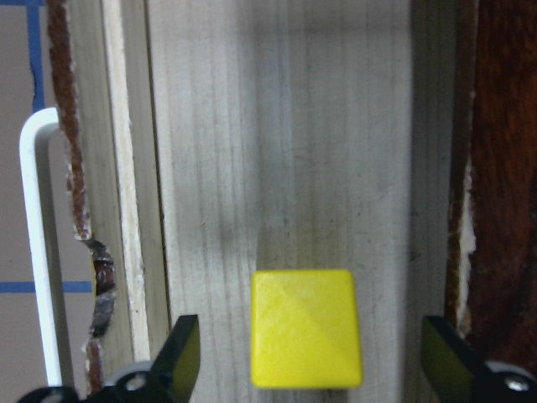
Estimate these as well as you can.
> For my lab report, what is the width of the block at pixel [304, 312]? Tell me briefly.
Something like 0.043 meters.
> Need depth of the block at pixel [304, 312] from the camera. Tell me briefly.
Close to 0.157 meters.
